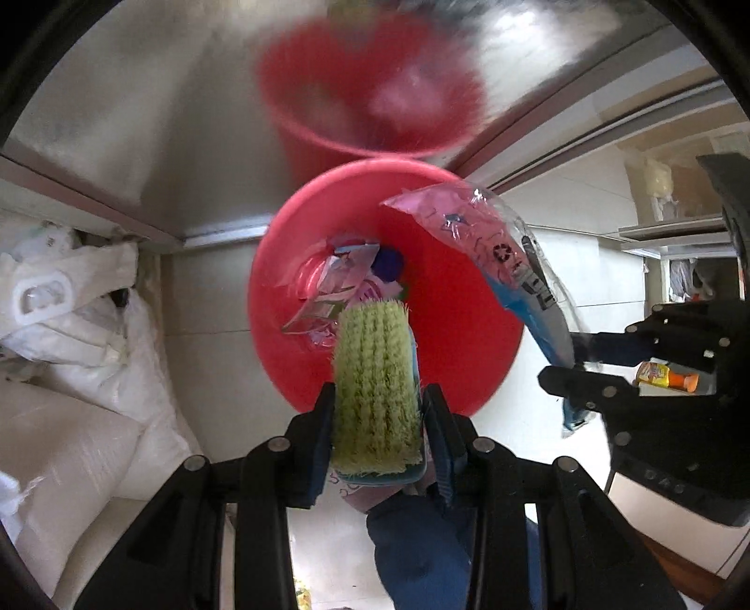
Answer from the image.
* **the yellow scrub brush depth estimate (millimeters):** 92
* **width (the yellow scrub brush) (millimeters):** 32
